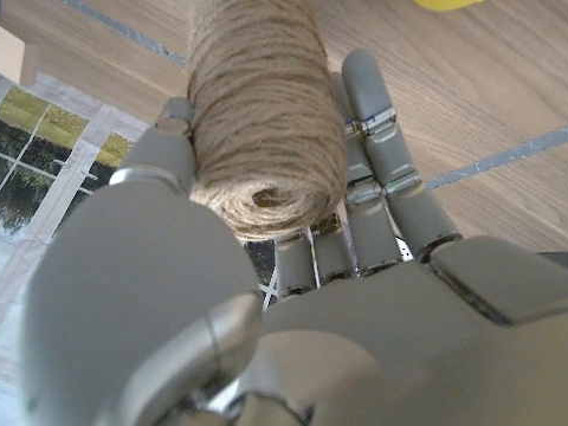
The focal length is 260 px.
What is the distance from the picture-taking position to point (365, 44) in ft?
0.732

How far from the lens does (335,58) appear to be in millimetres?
246

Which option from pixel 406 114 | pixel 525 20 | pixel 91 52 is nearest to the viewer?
pixel 525 20

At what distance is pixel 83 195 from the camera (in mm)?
517

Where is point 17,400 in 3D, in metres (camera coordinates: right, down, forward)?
(-0.449, 0.291, 0.438)

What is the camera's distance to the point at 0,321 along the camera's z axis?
454mm

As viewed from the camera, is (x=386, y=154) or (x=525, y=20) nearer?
(x=386, y=154)

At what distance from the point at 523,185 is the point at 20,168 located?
80.3 cm

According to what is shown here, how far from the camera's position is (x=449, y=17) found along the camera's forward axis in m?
0.183

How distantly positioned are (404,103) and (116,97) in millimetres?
519

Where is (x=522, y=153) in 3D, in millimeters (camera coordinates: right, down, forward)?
(234, -54, 259)

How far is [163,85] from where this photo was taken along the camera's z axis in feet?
1.334

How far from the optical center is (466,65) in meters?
0.207

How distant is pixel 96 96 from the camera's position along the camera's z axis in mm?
548

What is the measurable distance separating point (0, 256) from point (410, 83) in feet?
2.256

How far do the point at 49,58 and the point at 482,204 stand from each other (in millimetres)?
741

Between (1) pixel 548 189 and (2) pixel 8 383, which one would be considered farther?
(2) pixel 8 383

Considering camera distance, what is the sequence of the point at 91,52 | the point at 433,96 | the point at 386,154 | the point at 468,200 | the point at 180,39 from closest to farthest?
the point at 386,154 → the point at 433,96 → the point at 180,39 → the point at 468,200 → the point at 91,52

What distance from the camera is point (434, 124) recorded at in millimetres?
270

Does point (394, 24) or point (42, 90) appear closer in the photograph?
point (394, 24)

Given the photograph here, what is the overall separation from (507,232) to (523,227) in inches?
1.11

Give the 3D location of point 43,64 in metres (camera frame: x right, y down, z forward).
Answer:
(-0.460, -0.260, 0.511)

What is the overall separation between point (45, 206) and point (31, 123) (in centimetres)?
15.9
